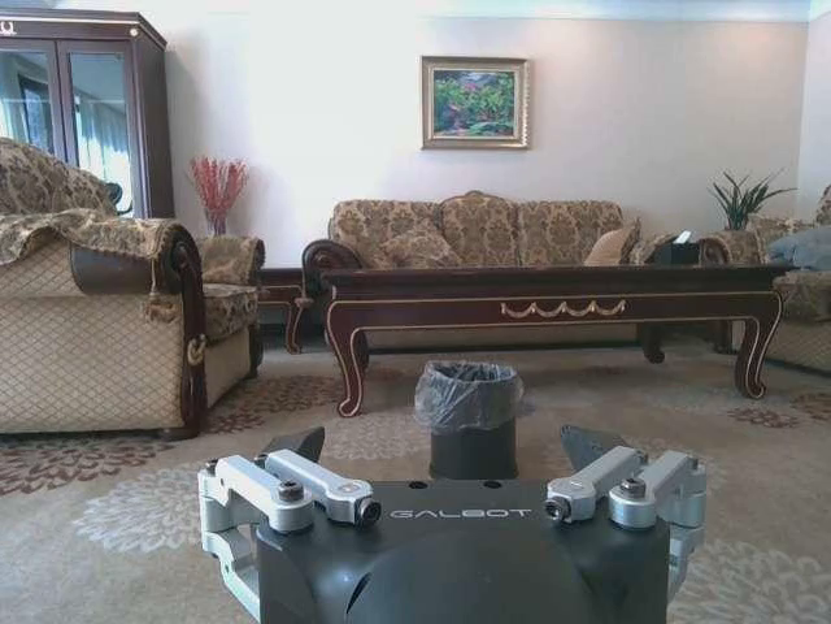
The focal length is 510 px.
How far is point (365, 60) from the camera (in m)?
3.653
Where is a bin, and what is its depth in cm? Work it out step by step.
Position in the image: (471, 417)
Endpoints: (420, 420), (514, 420)
Size in pixels = 514 - 420 = 94 px
True size ≈ 23.1 cm
Depth = focal length * true size / size in pixels = 510 * 23.1 / 94 = 125.3 cm
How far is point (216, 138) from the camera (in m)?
3.632
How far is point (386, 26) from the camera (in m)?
3.638
